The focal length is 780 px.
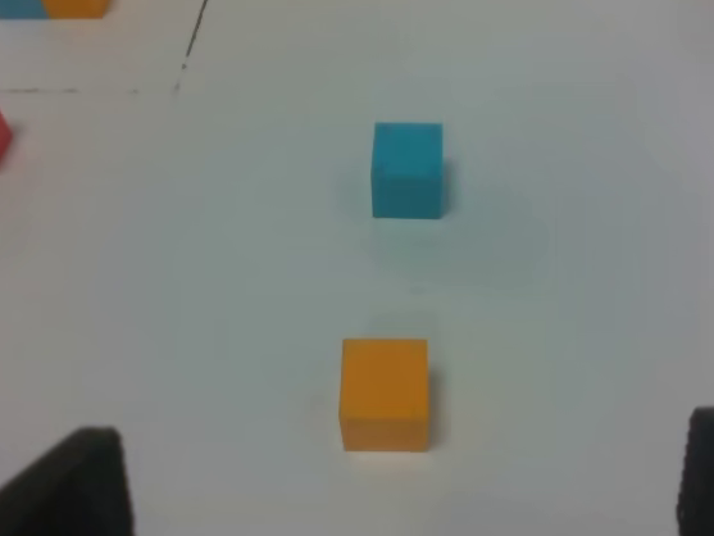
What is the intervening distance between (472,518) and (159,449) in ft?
0.440

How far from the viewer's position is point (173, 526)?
0.317m

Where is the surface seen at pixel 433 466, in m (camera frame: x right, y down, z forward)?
(0.033, 0.084, 0.333)

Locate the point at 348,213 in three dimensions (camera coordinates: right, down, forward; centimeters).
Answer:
(-0.5, -2.9, 41.6)

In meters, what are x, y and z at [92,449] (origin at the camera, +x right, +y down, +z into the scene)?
(-0.036, 0.025, 0.108)

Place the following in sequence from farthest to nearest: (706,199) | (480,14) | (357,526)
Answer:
1. (480,14)
2. (706,199)
3. (357,526)

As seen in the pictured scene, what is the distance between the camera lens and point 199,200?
0.420 m

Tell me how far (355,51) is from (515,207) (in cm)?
15.5

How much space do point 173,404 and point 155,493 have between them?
4.0cm

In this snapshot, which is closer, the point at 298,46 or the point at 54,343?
the point at 54,343

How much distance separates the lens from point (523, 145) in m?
0.446

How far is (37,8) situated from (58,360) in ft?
0.845

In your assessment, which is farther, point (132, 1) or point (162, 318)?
point (132, 1)

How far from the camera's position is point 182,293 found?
38.4 cm

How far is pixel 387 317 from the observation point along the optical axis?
1.235 ft

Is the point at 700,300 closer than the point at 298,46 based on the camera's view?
Yes

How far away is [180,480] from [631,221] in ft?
0.853

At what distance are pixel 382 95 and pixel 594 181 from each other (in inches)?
5.30

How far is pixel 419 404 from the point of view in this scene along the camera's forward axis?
0.316m

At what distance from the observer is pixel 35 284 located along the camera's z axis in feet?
1.267

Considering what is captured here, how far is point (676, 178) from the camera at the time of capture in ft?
1.414

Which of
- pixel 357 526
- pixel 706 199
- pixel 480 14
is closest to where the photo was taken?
pixel 357 526

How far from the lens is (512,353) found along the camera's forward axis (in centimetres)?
36.5
